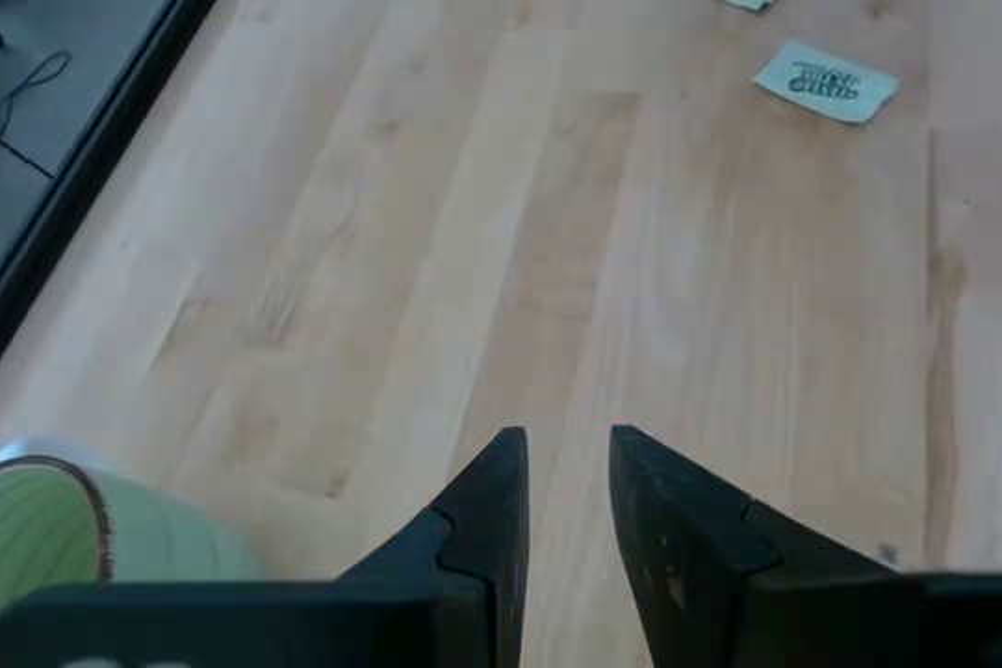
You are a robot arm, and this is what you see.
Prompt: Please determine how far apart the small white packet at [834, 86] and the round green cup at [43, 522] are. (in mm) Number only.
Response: 399

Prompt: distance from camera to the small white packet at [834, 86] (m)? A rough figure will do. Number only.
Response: 0.30

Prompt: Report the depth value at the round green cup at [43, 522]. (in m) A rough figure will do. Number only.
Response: 0.22

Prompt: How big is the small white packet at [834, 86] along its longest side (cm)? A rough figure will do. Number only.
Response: 6

